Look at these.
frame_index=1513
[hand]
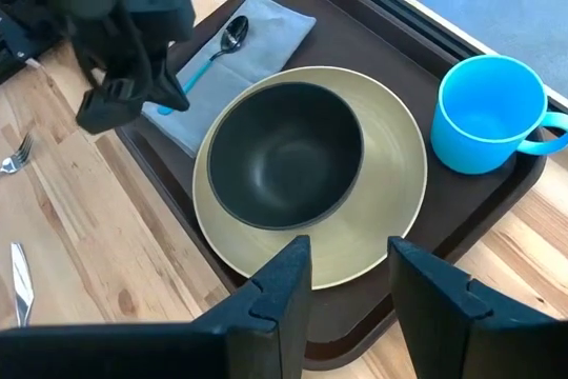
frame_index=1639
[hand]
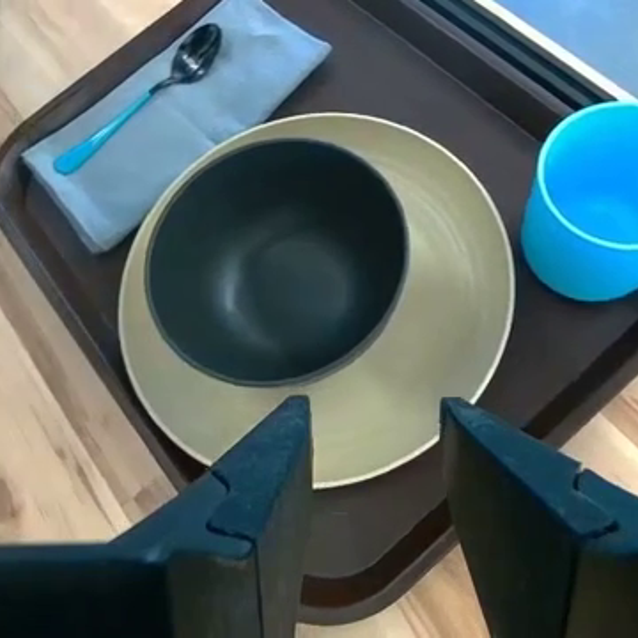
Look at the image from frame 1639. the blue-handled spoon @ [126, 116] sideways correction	left 6.9 inches
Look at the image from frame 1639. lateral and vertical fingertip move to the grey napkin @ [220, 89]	left 3.9 inches; up 2.7 inches
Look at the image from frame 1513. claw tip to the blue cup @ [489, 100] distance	11.7 inches
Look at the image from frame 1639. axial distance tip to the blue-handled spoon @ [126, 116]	15.5 inches
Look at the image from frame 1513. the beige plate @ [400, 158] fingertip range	10.6 inches
